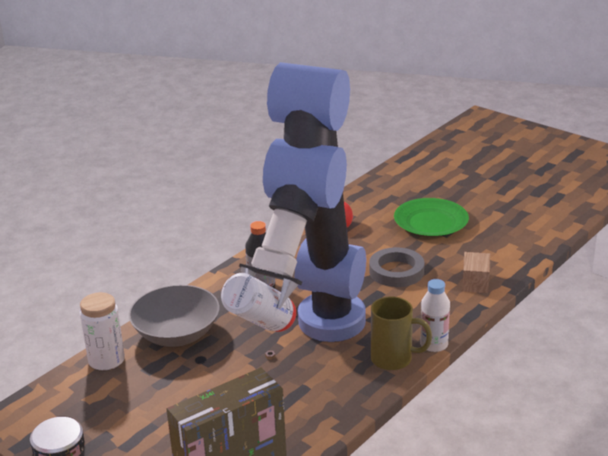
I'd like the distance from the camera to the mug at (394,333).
6.0 ft.
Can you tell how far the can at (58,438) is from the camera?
5.6 ft.
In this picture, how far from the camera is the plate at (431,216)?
7.6 ft.
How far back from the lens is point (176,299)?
6.7 ft.
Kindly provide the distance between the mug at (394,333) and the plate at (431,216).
1.8 ft.
